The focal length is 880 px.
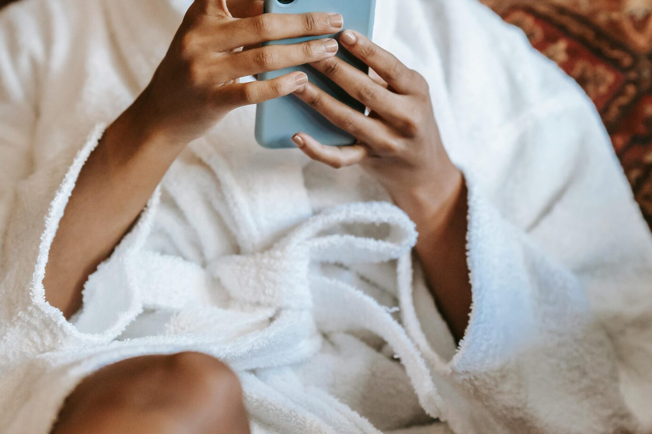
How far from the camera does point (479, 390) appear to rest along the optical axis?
755 mm

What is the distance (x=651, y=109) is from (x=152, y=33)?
0.53m

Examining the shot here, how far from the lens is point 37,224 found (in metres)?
0.71

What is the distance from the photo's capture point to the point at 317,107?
69 cm

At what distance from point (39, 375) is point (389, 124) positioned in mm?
331

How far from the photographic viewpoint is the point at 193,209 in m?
0.82

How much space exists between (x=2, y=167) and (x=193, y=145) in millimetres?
207

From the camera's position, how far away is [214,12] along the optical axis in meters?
0.66

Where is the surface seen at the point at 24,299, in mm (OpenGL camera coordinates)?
(-237, -65, -689)

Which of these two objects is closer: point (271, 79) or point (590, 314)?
point (271, 79)

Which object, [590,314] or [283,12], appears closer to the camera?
[283,12]

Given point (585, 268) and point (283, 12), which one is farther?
point (585, 268)

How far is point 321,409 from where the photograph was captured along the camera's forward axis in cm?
72

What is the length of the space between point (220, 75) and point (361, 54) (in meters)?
0.11

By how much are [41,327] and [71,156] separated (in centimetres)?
15

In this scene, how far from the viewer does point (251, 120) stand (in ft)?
2.75

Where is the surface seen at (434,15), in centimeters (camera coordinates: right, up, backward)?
(12, 22, -95)

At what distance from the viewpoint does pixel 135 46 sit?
2.90 ft

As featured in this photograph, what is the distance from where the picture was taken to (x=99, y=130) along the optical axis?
747 millimetres

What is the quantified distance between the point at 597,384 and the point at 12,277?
516 millimetres

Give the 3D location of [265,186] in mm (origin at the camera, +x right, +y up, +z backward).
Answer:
(-56, 28, -810)
